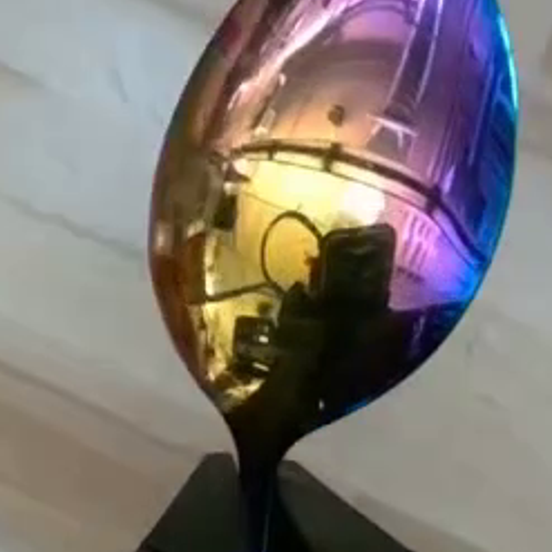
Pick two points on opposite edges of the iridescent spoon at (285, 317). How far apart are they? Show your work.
Physical span ≈ 3.8 cm
Edges: (164, 317), (459, 317)
Span in the image = 459 - 164 = 295 px
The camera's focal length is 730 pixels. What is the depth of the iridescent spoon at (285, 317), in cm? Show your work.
Depth = focal length · physical span / span in the image = 730 · 3.8 / 295 = 9.4 cm
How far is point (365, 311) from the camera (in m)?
0.091
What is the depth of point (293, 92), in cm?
8.9
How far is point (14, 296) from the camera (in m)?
0.145
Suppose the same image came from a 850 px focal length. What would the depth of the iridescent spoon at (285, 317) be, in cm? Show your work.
Depth = focal length · physical span / span in the image = 850 · 3.8 / 295 = 10.9 cm
